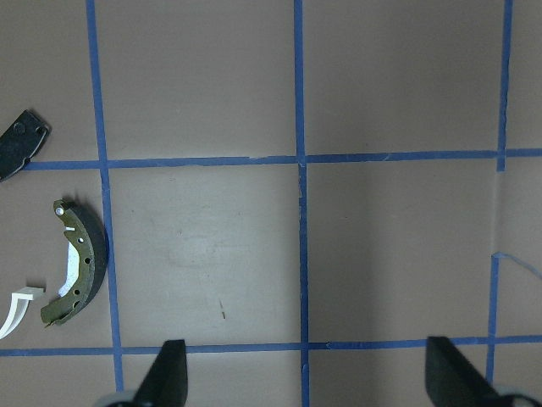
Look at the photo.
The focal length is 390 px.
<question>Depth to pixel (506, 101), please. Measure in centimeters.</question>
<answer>Depth: 46.6 cm.</answer>
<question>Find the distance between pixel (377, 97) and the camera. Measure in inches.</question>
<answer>18.3 in, roughly.</answer>
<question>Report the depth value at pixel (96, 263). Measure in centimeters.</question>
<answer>Pixel (96, 263) sits about 46.6 cm away.</answer>
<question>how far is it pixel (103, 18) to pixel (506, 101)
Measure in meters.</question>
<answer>Around 0.483 m, point to point.</answer>
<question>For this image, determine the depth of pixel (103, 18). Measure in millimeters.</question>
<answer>Somewhere near 453 mm.</answer>
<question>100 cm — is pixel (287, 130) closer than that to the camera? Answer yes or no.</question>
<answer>yes</answer>
